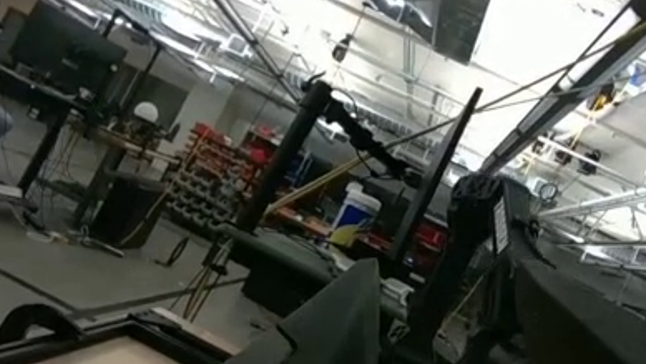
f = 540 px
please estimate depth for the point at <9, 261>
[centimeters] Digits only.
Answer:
325.5
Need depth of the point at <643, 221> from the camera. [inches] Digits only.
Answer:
184.4
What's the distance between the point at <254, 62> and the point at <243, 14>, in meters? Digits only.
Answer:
0.482
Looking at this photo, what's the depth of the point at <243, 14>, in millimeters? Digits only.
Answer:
5487
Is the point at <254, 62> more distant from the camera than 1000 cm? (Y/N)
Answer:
N
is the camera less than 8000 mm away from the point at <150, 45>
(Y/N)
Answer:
Y
